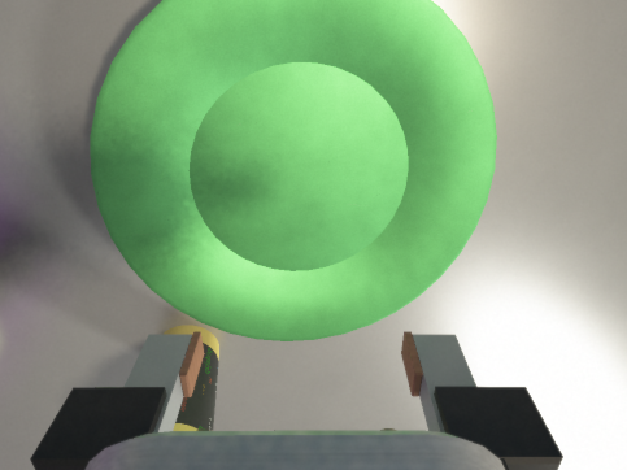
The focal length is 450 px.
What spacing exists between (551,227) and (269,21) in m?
0.239

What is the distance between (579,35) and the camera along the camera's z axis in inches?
10.23

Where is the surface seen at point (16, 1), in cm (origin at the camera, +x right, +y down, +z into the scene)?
(-14.4, -11.3, 21.8)

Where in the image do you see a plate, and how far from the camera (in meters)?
(292, 155), 0.268 meters

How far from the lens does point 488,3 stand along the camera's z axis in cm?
24.5

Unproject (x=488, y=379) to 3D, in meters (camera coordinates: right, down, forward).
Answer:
(0.154, 0.127, 0.390)

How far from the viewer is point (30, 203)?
10.45 inches

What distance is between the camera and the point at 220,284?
29.6 cm

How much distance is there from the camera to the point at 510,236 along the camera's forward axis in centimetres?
32.1

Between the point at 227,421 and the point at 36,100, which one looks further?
the point at 227,421

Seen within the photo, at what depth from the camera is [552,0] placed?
249 mm

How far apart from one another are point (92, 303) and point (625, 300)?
411mm

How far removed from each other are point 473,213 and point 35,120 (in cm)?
26.2

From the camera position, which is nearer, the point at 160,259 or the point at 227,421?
the point at 160,259

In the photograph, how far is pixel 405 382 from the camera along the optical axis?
14.89 inches

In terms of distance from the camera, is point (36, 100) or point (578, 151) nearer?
point (36, 100)

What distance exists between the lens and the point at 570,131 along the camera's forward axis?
0.944 feet

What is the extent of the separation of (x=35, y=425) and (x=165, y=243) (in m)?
0.204
